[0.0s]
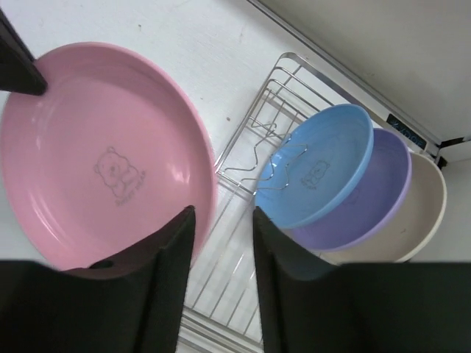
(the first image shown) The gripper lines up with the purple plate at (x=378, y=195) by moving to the right.
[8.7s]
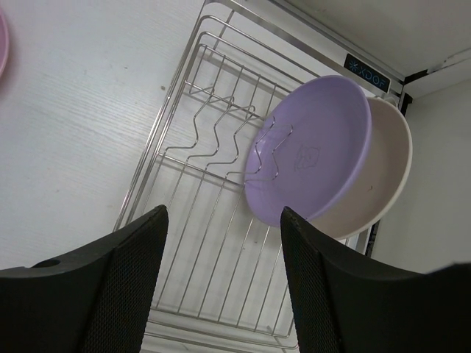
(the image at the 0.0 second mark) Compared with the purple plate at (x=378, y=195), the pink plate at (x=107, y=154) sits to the left in the photo.
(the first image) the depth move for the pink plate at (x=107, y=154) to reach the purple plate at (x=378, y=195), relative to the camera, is farther
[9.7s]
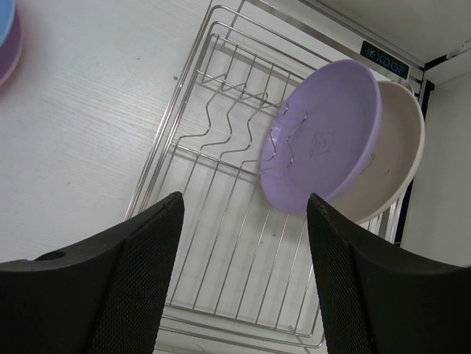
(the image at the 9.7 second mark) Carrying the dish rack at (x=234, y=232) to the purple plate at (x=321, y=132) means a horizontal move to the right in the frame.
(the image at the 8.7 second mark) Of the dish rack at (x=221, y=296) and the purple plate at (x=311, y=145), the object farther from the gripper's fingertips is the dish rack.
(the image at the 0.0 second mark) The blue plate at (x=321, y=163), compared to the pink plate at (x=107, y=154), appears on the right side in the image.
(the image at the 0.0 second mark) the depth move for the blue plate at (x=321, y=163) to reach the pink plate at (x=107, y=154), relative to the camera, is closer
